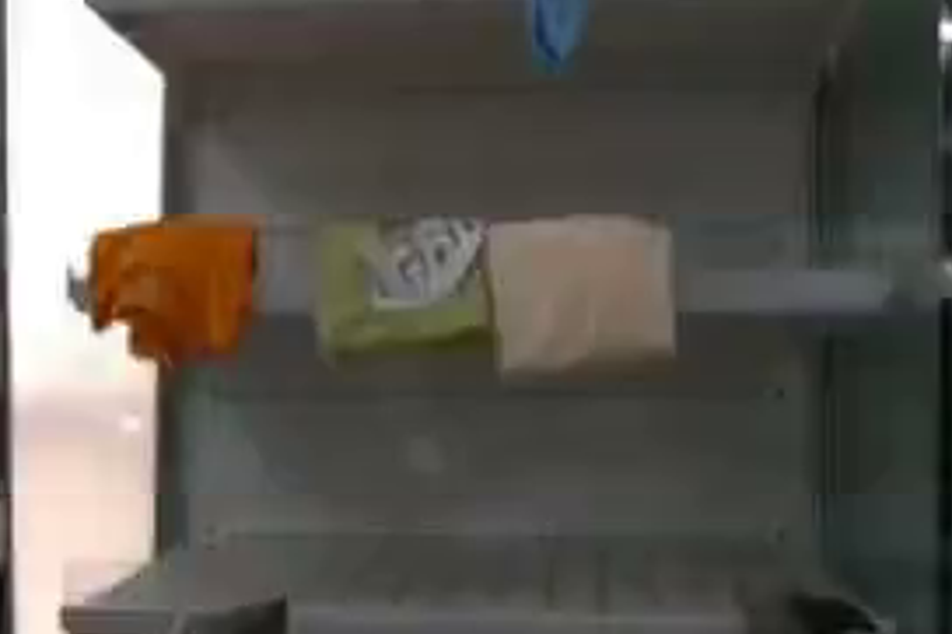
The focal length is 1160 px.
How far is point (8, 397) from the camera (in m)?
1.182
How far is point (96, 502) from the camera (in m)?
1.875
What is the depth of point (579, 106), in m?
1.607
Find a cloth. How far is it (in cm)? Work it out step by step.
Position in the image: (582, 271)
Edges: (496, 302), (674, 284)
Size in pixels = √((674 - 496)² + (302 - 284)²) = 179 px
True size ≈ 18.7 cm
Distance = focal length · true size / size in pixels = 1160 · 18.7 / 179 = 121.2 cm
